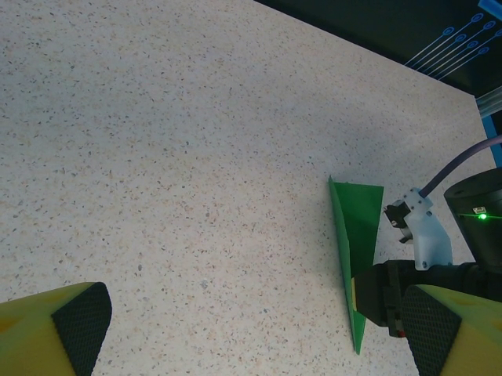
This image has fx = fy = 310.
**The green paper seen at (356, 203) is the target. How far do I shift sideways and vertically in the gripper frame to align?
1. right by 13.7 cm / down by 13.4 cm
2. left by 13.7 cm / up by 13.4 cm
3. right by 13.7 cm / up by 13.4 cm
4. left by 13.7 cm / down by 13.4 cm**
1

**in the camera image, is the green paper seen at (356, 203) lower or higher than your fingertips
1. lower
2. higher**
2

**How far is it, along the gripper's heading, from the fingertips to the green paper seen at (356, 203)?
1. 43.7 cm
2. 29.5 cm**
2

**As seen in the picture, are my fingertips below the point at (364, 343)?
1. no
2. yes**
1

